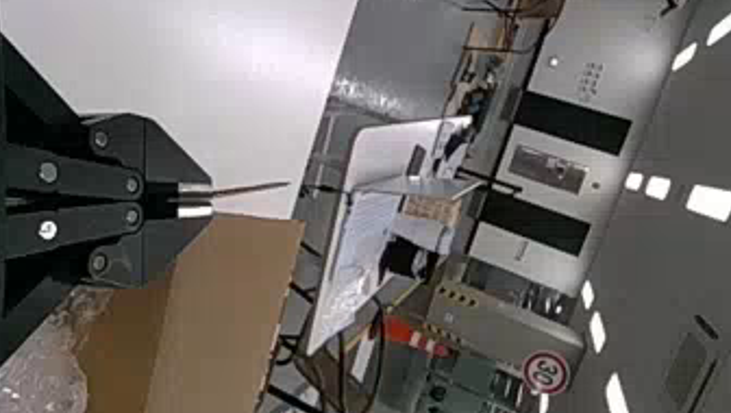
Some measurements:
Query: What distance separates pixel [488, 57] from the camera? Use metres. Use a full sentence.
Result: The distance from the camera to pixel [488, 57] comes out to 5.01 metres.
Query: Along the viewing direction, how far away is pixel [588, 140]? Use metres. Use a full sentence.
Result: In camera coordinates, pixel [588, 140] has a depth of 9.30 metres.
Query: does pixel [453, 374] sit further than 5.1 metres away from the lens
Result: yep
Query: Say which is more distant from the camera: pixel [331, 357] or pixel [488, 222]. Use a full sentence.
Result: In this photo, of pixel [331, 357] and pixel [488, 222], the more distant one is pixel [488, 222].
